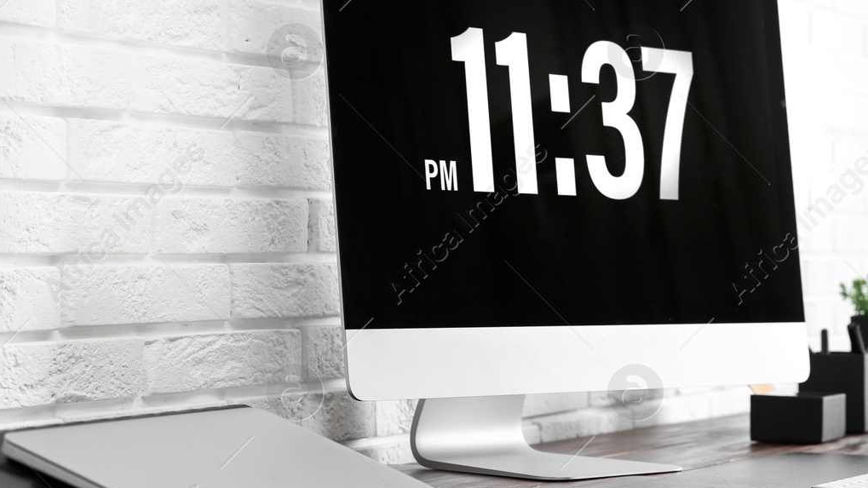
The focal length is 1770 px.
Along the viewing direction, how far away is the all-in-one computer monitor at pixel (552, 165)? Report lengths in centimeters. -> The depth is 154.8 centimeters.
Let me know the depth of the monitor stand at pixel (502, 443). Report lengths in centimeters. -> 157.2 centimeters from the camera.
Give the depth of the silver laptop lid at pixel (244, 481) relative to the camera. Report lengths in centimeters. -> 117.7 centimeters from the camera.
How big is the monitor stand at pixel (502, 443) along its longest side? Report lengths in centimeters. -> About 23.6 centimeters, I think.
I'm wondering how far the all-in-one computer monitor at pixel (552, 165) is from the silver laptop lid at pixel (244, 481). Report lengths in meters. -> I'd say 0.487 meters.
